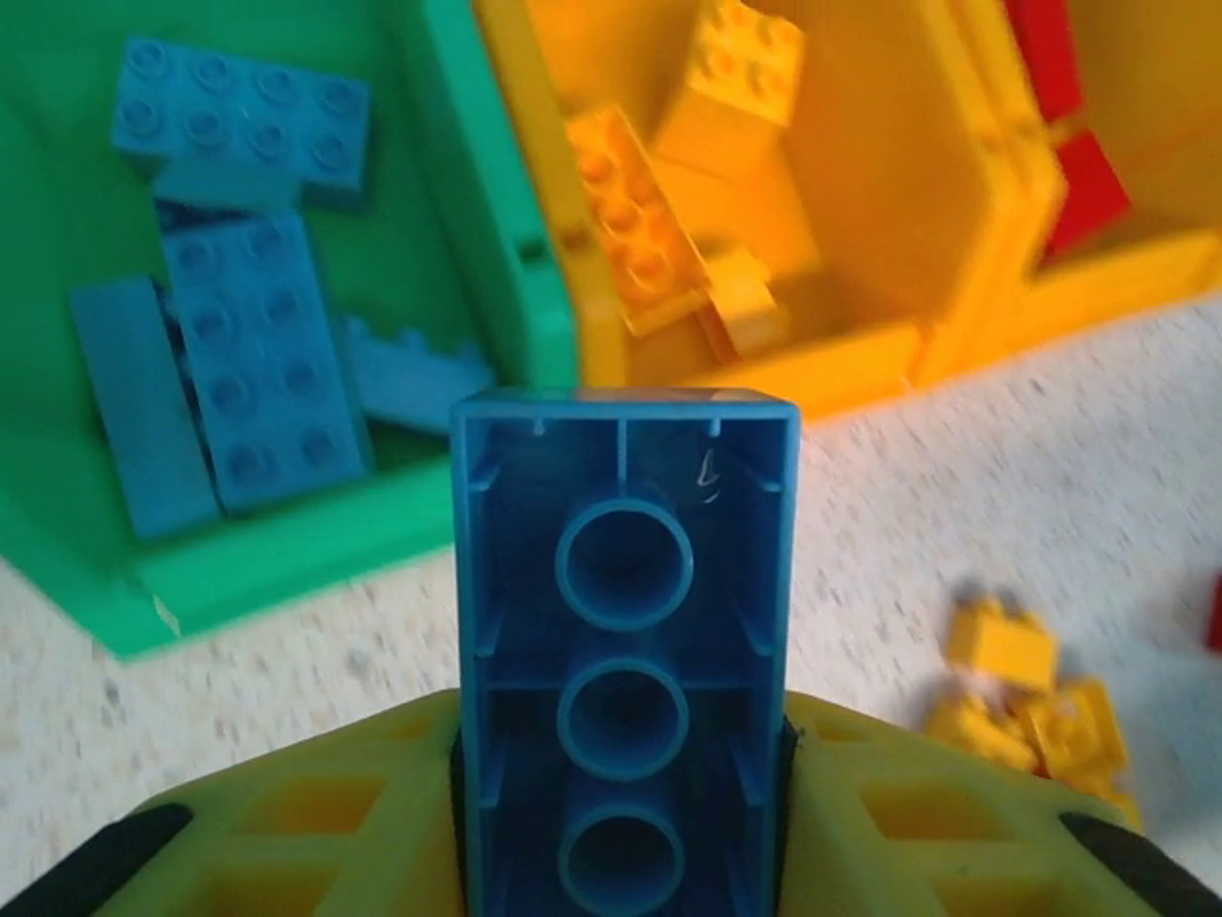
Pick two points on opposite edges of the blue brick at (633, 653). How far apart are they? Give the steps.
Physical size: about 3.2 cm
Opposite edges: (461, 653), (783, 653)
Size in the image = 783 - 461 = 322 px
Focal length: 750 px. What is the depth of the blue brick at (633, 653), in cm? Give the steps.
Depth = focal length * physical size / size in the image = 750 * 3.2 / 322 = 7.5 cm
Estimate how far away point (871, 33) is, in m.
0.20
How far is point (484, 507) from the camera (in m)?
0.08
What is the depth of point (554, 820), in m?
0.09
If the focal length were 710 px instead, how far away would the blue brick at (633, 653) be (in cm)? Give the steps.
Depth = focal length * physical size / size in the image = 710 * 3.2 / 322 = 7.1 cm
